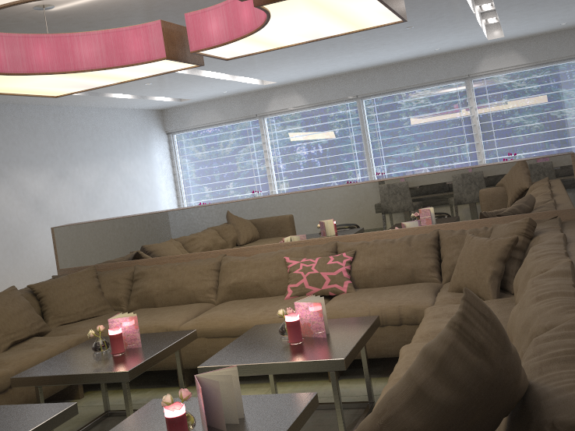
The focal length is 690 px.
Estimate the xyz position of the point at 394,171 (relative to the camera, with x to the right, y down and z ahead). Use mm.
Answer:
(1725, -716, 11054)

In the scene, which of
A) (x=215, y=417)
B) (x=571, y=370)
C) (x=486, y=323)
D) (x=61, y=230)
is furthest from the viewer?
(x=61, y=230)

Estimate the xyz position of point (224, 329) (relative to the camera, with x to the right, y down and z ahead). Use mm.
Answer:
(-357, 635, 3969)

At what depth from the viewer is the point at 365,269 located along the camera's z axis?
415 centimetres

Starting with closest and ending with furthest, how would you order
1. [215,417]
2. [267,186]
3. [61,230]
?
[215,417] → [61,230] → [267,186]

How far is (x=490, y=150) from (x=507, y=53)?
4.83ft

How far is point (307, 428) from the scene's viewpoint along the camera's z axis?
10.7ft

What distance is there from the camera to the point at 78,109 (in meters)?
9.92

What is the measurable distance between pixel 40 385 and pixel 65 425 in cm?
64

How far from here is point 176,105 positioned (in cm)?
1180

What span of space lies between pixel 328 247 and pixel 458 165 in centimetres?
683

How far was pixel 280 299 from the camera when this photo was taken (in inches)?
168

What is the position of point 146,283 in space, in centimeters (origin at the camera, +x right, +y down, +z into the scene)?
(-95, 45, 472)

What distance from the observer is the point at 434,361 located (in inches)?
52.2

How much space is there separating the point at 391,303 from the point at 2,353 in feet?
7.31

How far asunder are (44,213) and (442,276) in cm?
647

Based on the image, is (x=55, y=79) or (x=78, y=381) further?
(x=55, y=79)

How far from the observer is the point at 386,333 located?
3.65 metres

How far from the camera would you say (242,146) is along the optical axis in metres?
11.9

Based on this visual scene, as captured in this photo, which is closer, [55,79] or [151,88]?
[55,79]

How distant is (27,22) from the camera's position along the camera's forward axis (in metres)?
4.86

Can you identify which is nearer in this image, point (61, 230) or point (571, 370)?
point (571, 370)

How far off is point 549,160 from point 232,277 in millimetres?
2082
